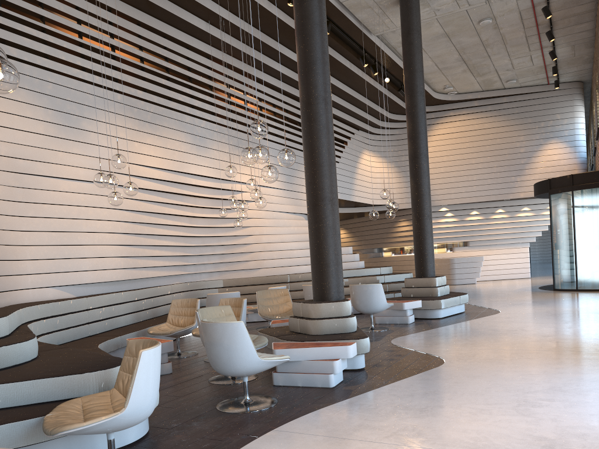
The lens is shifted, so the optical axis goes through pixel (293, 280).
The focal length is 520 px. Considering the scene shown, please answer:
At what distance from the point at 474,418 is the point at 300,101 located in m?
4.05

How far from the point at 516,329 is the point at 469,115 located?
1150 cm

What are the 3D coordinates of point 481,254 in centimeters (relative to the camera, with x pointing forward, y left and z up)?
(1828, -665, 93)

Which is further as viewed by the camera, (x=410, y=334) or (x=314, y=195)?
(x=410, y=334)

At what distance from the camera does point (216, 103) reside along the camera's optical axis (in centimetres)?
997

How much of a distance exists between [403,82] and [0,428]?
1387 centimetres

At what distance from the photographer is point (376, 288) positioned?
8037 mm

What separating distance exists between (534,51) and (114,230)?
11.6 m

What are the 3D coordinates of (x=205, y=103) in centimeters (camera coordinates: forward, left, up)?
(967, 165, 331)

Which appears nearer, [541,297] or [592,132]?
[541,297]

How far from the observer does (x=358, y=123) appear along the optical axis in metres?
15.9

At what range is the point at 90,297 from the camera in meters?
6.99

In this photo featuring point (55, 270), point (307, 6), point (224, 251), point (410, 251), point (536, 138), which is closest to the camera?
point (307, 6)

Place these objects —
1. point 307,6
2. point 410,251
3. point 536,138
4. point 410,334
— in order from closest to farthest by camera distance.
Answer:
1. point 307,6
2. point 410,334
3. point 536,138
4. point 410,251

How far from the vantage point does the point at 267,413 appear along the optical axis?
415 centimetres

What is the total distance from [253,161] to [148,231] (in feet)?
14.0

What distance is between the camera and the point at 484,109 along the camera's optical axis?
16646 millimetres

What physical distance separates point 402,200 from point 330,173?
12240 millimetres

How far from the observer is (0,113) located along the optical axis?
621 centimetres

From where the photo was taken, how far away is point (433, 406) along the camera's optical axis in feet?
13.2

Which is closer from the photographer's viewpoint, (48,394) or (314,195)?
(48,394)

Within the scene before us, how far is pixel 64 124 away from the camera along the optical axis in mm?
6976

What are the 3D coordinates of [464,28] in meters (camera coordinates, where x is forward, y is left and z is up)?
(11.62, -3.86, 5.67)
